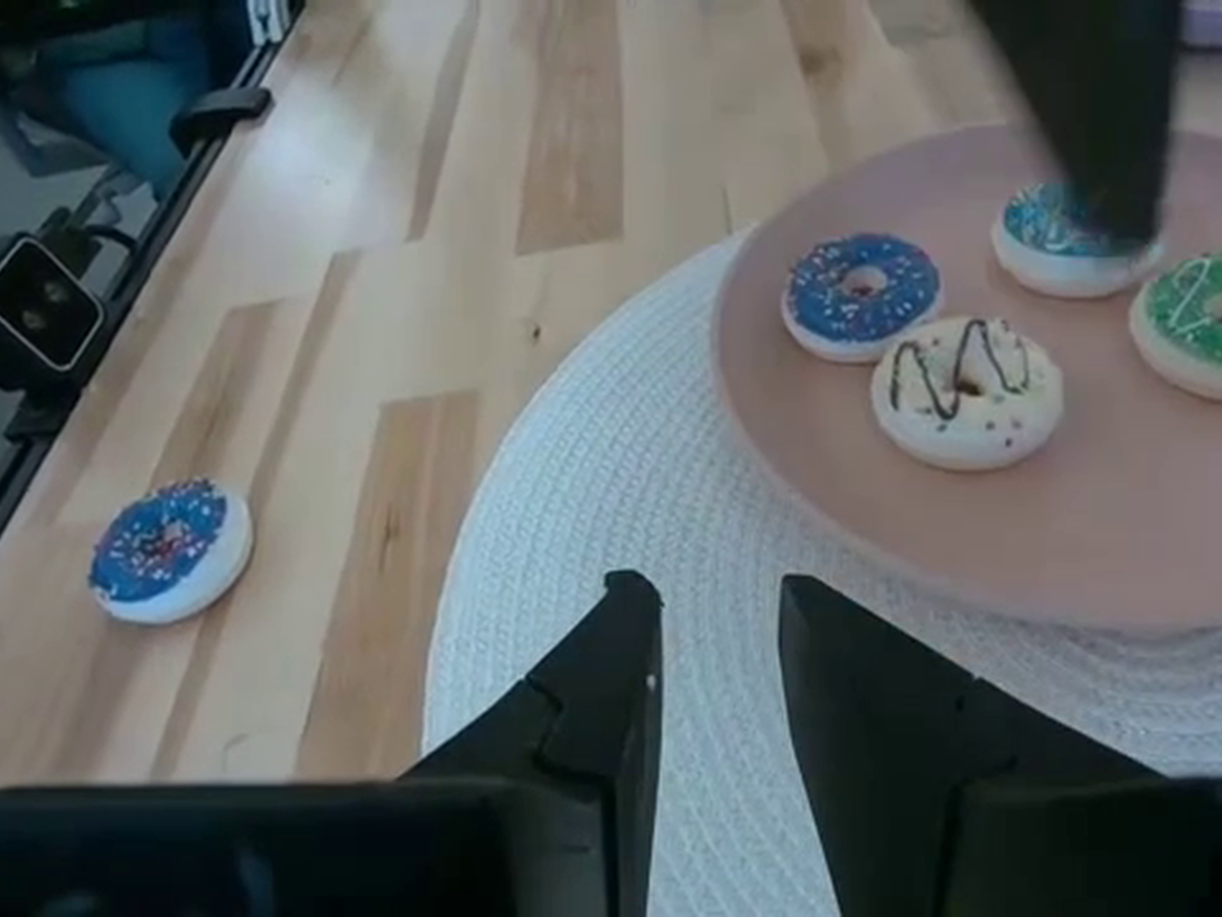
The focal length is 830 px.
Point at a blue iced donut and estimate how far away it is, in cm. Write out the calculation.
Pixel: (861, 289)
Edge pixels: (800, 341), (915, 247)
Size in pixels = sqrt((915 - 800)^2 + (341 - 247)^2) = 149 px
Physical size: about 4.8 cm
Depth = focal length * physical size / size in pixels = 830 * 4.8 / 149 = 26.7 cm
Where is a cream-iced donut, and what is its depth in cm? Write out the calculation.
Pixel: (963, 380)
Edge pixels: (871, 393), (1062, 393)
Size in pixels = 1062 - 871 = 191 px
Physical size: about 5.0 cm
Depth = focal length * physical size / size in pixels = 830 * 5.0 / 191 = 21.7 cm
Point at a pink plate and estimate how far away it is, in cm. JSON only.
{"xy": [1195, 513], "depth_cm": 20.3}
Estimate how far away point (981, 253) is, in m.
0.274
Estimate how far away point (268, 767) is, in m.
0.217
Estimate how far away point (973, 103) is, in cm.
34.6
